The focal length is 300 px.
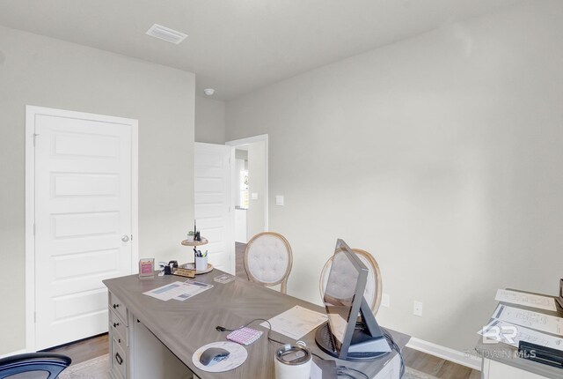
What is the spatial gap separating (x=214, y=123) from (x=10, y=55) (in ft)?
8.19

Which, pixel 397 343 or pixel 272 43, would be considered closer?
pixel 397 343

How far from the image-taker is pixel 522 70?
2131 millimetres

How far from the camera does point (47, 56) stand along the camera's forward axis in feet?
8.73

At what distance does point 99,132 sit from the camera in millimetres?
2920

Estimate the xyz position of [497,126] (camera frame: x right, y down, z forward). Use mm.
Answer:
(1619, -472, 2230)

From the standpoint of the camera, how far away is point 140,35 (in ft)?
8.68

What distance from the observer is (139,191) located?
10.4ft

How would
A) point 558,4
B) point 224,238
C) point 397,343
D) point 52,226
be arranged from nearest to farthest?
point 397,343 < point 558,4 < point 52,226 < point 224,238

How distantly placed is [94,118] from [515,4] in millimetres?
3642

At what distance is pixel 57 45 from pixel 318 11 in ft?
7.75

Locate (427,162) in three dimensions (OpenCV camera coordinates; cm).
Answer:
(126, -23, 257)

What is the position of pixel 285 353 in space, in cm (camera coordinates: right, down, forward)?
(1, 55, 99)

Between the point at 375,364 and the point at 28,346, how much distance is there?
299 centimetres

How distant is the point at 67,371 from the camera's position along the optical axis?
7.58 feet

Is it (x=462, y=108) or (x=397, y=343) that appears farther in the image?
(x=462, y=108)

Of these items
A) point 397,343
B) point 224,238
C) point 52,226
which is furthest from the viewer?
point 224,238

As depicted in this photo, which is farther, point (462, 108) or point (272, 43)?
point (272, 43)

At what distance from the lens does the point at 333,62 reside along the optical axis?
10.6ft

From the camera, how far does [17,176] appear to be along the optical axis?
2506 mm

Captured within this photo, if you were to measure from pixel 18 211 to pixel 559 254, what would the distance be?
4.12 metres

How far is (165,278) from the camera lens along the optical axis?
2094mm

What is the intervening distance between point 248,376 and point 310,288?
8.37 ft
